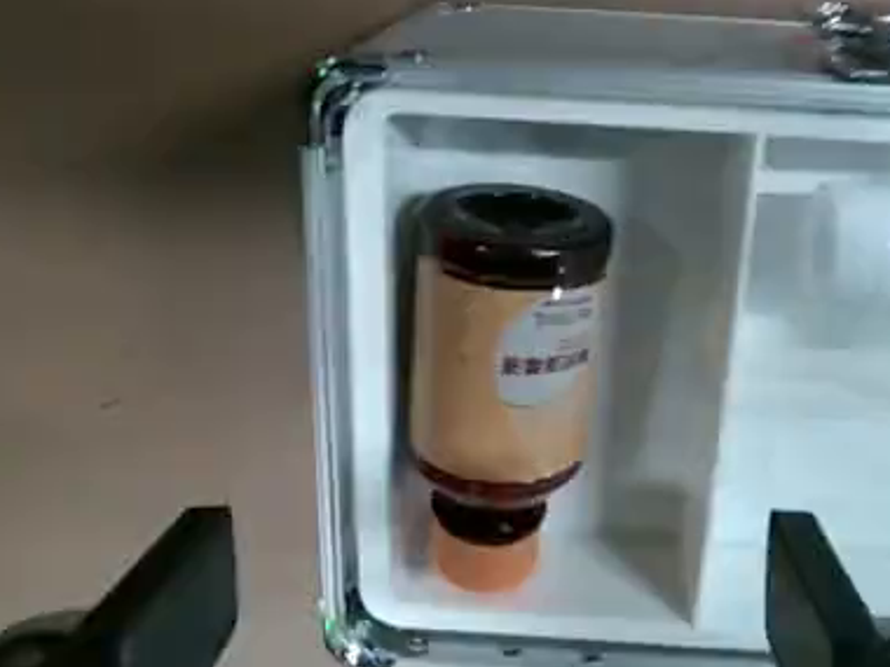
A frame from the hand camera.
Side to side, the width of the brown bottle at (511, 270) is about 4.2 centimeters.
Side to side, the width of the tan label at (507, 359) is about 4.1 centimeters.
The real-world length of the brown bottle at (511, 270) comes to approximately 10.3 centimeters.
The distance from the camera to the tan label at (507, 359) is 19.7 centimeters.
